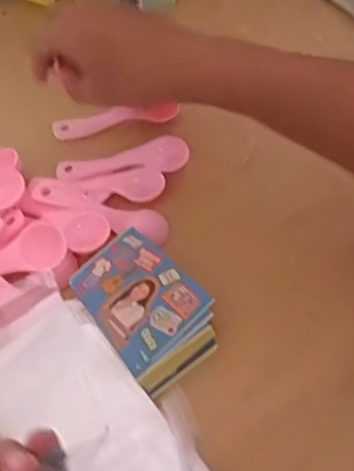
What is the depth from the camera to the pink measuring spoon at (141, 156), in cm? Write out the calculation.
Opposite edges: (56, 167), (190, 152)
True span across the line of sight ≈ 11.4 cm
Span in the image = √((190 − 56)² + (167 − 152)²) = 135 px
Focal length ≈ 570 px
Distance = focal length × true span / span in the image = 570 × 11.4 / 135 = 48.1 cm
